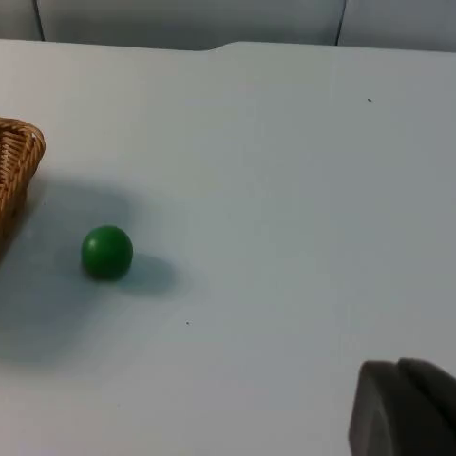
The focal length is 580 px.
To tow the green ball closer to the centre of the photo, which side of it should the rope be tied to, left or right? Answer in JSON.
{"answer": "right"}
Sorting detections by x descending, would the green ball come after or before an object sitting exactly at the image centre? Answer in JSON.
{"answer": "after"}
